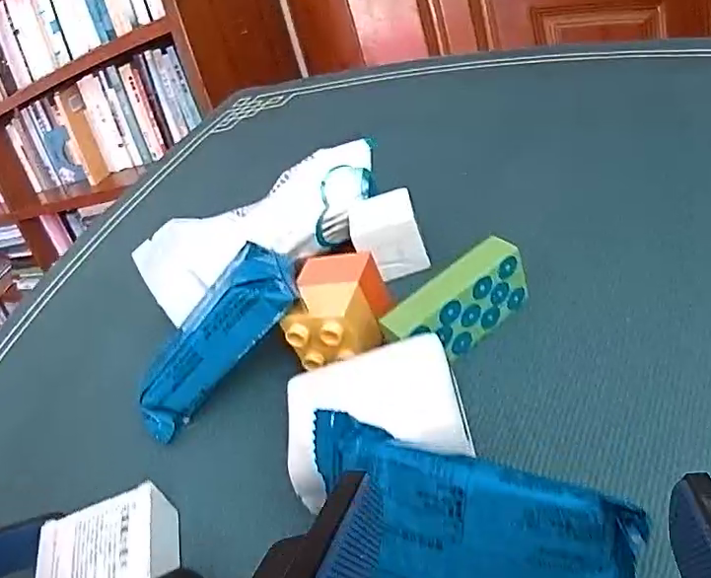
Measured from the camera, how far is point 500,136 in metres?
0.368

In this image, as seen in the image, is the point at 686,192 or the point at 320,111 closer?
the point at 686,192

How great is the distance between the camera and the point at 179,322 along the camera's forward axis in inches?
11.81

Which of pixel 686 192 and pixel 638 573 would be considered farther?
pixel 686 192

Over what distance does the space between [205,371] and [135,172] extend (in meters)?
0.990

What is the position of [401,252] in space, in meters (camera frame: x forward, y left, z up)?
(0.281, -0.021, 0.017)

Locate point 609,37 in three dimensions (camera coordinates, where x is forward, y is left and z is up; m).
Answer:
(0.755, -0.340, 0.365)

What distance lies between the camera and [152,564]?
18.8 cm

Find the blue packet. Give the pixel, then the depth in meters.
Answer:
(490, 553), 0.139 meters

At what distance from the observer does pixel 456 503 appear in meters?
0.145

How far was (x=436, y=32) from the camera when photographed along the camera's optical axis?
87.0 cm

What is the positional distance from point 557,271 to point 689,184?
3.57 inches

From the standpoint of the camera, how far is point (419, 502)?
5.97 inches

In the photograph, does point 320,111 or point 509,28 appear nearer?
point 320,111

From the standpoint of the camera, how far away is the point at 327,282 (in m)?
0.251

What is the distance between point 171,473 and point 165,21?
76.4cm

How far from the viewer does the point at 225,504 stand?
223 millimetres

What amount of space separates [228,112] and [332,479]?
1.708ft
